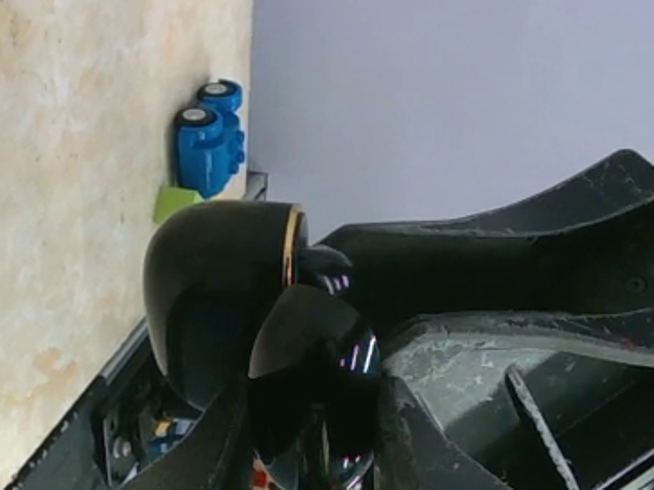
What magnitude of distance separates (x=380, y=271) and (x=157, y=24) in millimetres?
361

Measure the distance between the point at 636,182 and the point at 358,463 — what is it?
0.13 m

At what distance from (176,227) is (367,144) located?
2.101ft

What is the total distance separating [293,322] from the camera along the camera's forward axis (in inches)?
5.05

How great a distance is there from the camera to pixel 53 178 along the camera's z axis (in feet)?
1.24

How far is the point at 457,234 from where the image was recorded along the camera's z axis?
184 mm

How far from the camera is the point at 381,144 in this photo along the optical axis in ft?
2.54

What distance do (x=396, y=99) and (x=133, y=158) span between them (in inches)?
13.45

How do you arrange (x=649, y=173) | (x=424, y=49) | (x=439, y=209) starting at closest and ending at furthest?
(x=649, y=173) < (x=424, y=49) < (x=439, y=209)

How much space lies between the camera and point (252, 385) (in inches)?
5.15

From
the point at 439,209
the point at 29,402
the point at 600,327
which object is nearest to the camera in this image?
the point at 600,327

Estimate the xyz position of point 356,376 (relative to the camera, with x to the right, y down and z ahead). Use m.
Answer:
(0.005, 0.022, 0.131)

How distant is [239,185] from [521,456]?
57.5cm

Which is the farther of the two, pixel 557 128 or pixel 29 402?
pixel 557 128

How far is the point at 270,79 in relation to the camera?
765 millimetres

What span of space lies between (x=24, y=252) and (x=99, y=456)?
0.17 meters

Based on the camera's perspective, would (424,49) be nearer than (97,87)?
No

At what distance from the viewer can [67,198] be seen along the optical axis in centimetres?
39.8

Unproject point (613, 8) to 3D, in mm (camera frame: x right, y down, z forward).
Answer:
(248, -204, 686)

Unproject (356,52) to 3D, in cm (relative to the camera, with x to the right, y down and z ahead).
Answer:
(2.7, -17.9, 74.1)

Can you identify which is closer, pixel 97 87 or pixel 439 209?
pixel 97 87

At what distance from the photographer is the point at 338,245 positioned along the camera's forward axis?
0.16 m

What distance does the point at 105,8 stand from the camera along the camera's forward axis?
16.16 inches
